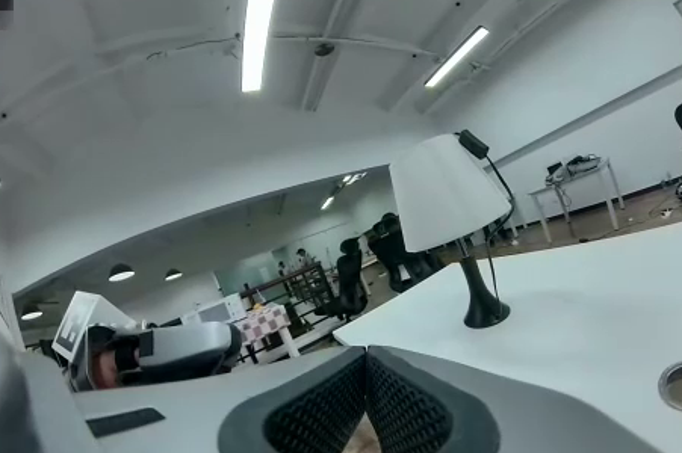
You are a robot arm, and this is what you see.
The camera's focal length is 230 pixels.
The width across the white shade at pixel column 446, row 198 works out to 0.17 meters.
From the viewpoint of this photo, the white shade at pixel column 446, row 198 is 0.35 meters away.
